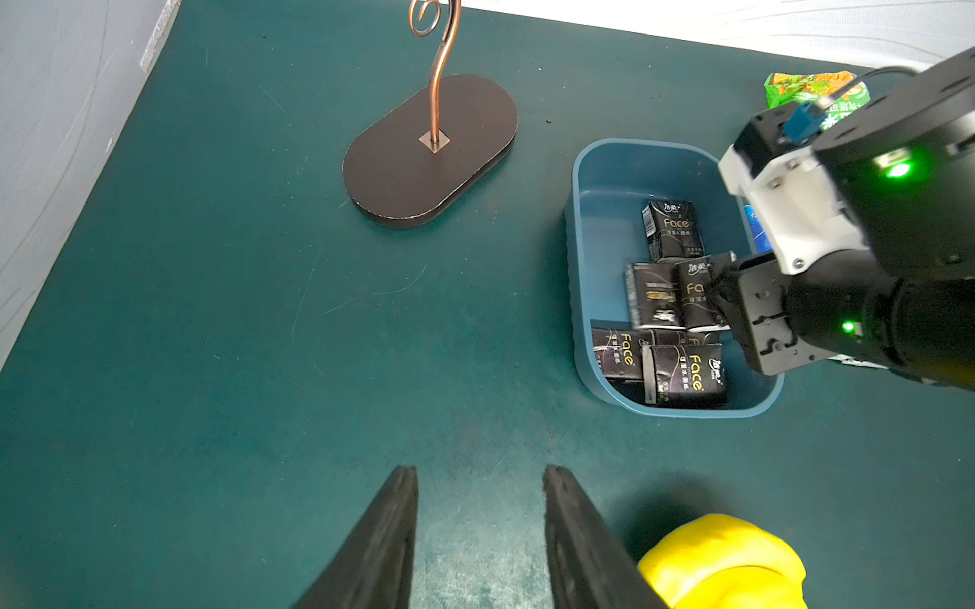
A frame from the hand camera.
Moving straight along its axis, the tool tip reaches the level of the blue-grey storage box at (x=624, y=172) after 12.4 inches.
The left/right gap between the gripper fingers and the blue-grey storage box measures 5.9 inches right.
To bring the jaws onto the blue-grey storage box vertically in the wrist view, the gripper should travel 1.4 inches up.
